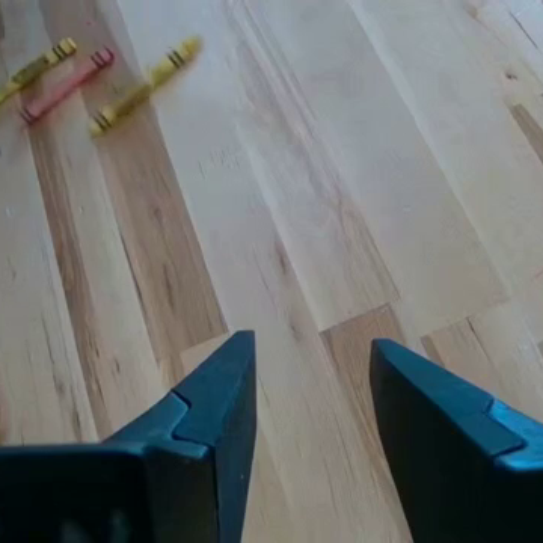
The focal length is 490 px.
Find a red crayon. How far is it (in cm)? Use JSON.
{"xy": [100, 61], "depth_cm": 32.8}
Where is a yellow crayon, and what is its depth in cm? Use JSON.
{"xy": [64, 50], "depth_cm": 33.9}
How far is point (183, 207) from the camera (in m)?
0.28
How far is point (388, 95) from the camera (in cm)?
27.0
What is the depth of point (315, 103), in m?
0.28
